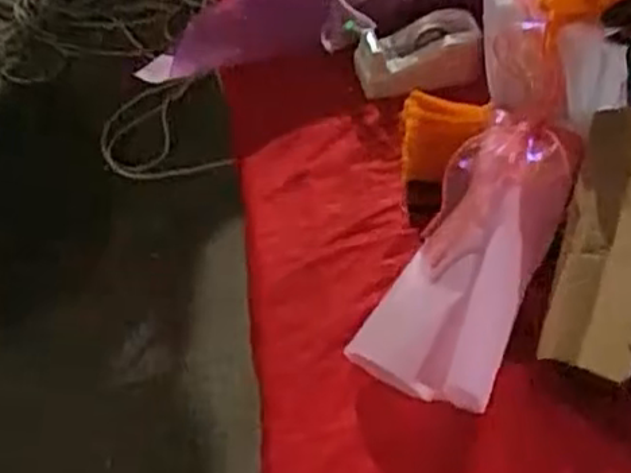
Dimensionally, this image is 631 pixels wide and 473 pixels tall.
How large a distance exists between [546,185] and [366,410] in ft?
0.550

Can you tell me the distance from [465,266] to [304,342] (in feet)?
0.376

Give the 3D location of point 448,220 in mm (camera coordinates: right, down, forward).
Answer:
(81, -10, 518)

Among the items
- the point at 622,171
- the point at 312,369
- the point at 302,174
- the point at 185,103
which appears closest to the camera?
the point at 622,171

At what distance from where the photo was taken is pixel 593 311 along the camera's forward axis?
0.447 m

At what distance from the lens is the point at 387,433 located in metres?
0.489

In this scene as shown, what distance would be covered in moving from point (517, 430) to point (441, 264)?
102mm

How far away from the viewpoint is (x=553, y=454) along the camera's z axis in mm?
457

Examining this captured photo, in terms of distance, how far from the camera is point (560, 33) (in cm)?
50.3

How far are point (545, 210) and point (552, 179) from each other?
0.063ft

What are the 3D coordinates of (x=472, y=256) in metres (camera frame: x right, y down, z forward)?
(0.090, 0.012, 0.490)

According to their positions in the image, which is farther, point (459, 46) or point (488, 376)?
point (459, 46)

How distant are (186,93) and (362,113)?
0.556 feet

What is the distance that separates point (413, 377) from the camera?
1.508ft

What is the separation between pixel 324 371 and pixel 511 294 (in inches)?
4.80

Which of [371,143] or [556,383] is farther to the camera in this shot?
[371,143]

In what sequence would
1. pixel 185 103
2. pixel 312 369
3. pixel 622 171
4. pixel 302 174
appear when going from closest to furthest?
pixel 622 171, pixel 312 369, pixel 302 174, pixel 185 103

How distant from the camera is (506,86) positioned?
52.9 centimetres

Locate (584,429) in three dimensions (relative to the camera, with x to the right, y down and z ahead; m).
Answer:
(0.145, 0.104, 0.459)

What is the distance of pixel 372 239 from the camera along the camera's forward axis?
0.587 meters

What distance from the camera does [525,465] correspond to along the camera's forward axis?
0.457m

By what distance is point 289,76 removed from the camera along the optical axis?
2.342 feet

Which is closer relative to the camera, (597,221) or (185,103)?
(597,221)
